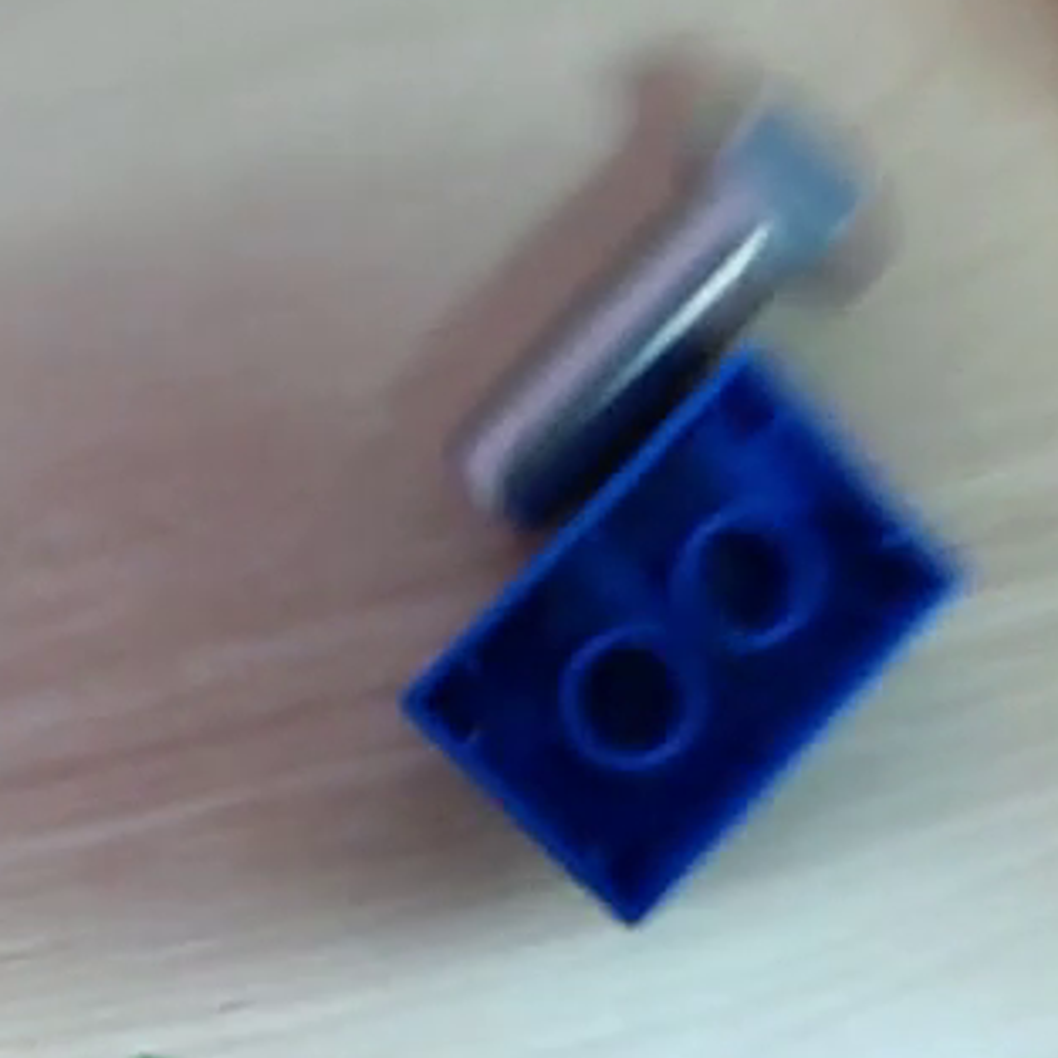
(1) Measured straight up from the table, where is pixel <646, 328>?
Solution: 0.6 in
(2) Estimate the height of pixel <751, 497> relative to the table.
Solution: 0.7 in
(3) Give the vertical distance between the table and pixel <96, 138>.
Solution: 0.0 in
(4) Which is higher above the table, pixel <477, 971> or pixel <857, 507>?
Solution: pixel <857, 507>
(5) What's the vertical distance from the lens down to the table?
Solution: 6.1 in
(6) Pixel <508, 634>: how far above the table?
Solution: 0.7 in
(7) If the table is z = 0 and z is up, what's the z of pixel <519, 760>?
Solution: 0.7 in
